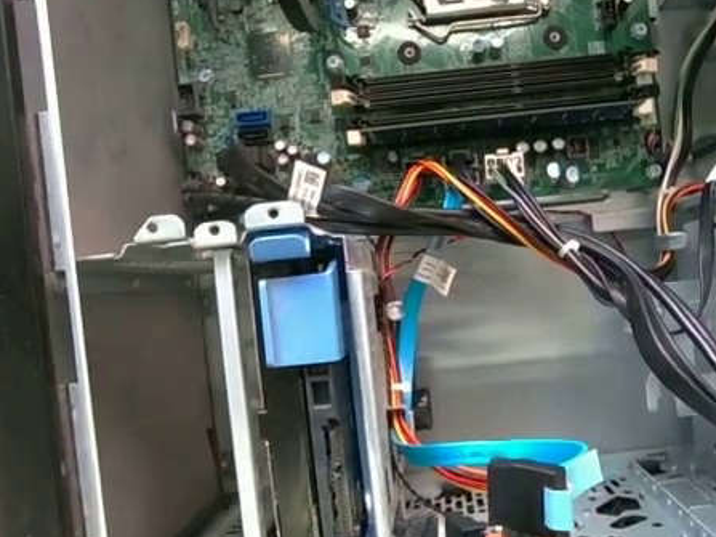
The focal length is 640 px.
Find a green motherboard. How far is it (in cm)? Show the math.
Location: (468, 34)
Edge pixels: (176, 50), (652, 50)
Span in the image = 652 - 176 = 476 px
Real span ≈ 24.5 cm
Depth = focal length · real span / span in the image = 640 · 24.5 / 476 = 32.9 cm
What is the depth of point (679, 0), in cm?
32.7
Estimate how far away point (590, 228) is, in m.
0.334
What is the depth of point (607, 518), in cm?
28.5
